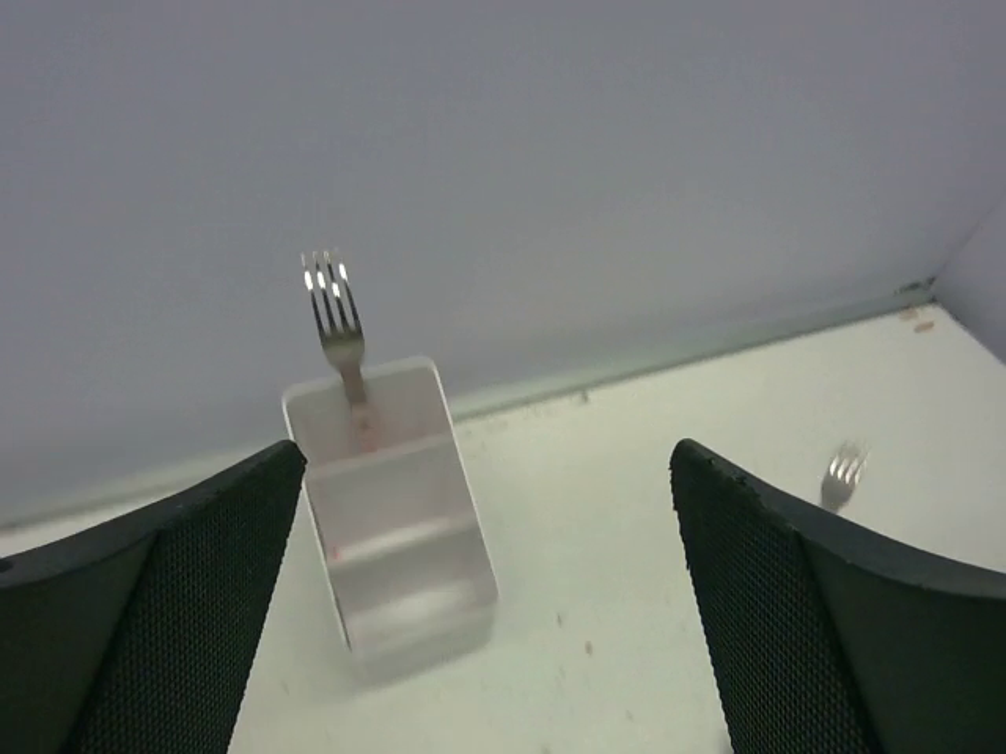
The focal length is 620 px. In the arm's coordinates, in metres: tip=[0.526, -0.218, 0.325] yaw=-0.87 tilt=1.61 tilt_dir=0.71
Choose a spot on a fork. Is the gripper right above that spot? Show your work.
Fork: at (340, 336)
Where the gripper would land: below the picture
Error right in the picture ≈ -0.080 m
Error up in the picture ≈ 0.170 m
Picture right, in the arm's axes = (cos(yaw), sin(yaw)) = (cos(-0.87), sin(-0.87)) = (0.645, -0.764)
Picture up, in the arm's axes = (-sin(yaw), cos(yaw)) = (0.764, 0.645)
Move = error right × picture right + error up × picture up = -0.080 × (0.645, -0.764) + 0.170 × (0.764, 0.645) = (0.078, 0.171) m
New position = tip + move = (0.526, -0.218) + (0.078, 0.171) = (0.604, -0.047) m
Length of the move = √(0.078² + 0.171²) = 0.188 m
Lined up (within 0.02 m)? 0.188 ≥ 0.02, so no
